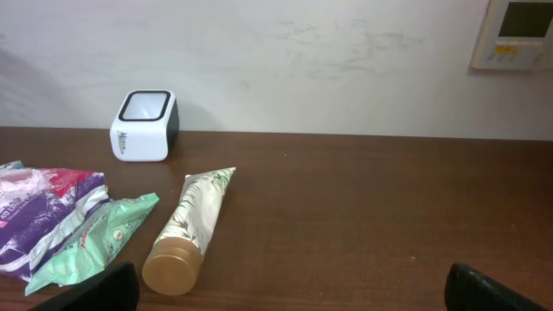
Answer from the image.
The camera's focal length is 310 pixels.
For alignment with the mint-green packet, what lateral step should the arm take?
left: 18.3 centimeters
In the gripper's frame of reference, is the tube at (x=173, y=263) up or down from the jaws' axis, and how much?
down: 11.8 centimeters
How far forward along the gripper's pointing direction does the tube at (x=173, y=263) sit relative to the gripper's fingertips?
13.6 centimeters
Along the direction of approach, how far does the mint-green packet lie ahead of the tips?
15.0 centimeters
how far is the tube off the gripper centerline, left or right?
left: 10.2 centimeters
